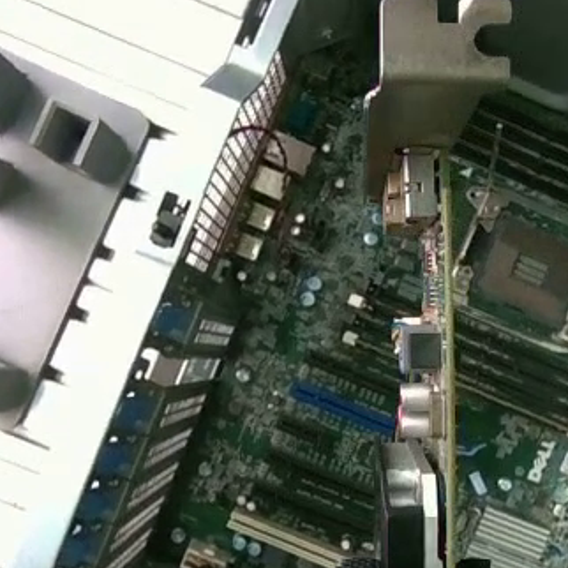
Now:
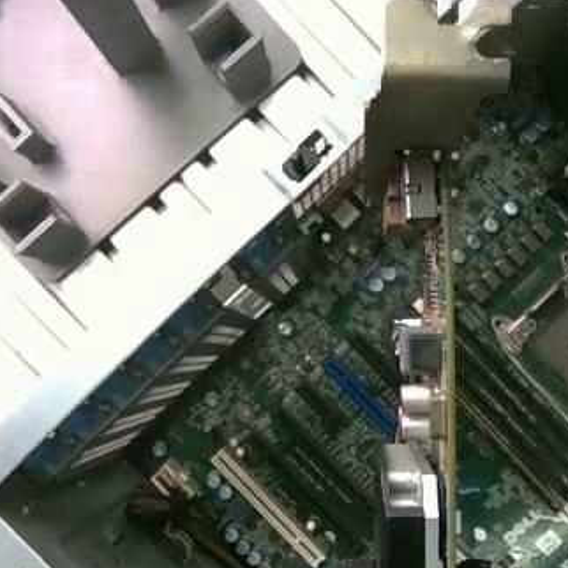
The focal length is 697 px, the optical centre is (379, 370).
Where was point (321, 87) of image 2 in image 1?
[179, 137]
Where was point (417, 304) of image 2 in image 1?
[352, 300]
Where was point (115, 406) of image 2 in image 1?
[107, 521]
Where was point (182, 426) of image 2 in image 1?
[189, 505]
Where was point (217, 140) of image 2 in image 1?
[107, 229]
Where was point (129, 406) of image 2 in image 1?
[121, 515]
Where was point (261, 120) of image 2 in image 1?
[138, 193]
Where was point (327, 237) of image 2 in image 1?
[242, 275]
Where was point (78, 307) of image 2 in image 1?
[49, 439]
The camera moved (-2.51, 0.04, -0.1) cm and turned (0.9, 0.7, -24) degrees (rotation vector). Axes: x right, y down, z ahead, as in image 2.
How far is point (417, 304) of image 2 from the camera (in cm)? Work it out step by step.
In image 1: (352, 300)
Lens distortion: small
With the camera's turn undone = (352, 300) rotated by (-0.9, -0.7, 24) degrees = (372, 304)
Parallax in x = 372 − 417 = -45 px
Pixels from centre = 372 − 379 = -7 px
Depth = (focal length × move right − pixels from centre × move ahead) / parallax = (697 × (-2.51) − (-7) × (-0.1)) / (-45) = (-1749.47 − 0.7) / (-45) = -1750.17 / (-45) = 38.9 cm
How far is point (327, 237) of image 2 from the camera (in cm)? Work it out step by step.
In image 1: (242, 275)
Lens distortion: small
With the camera's turn undone = (242, 275) rotated by (-0.9, -0.7, 24) degrees = (282, 236)
Parallax in x = 282 − 327 = -45 px
Pixels from centre = 282 − 379 = -97 px
Depth = (focal length × move right − pixels from centre × move ahead) / parallax = (697 × (-2.51) − (-97) × (-0.1)) / (-45) = (-1749.47 − 9.7) / (-45) = -1759.17 / (-45) = 39.1 cm
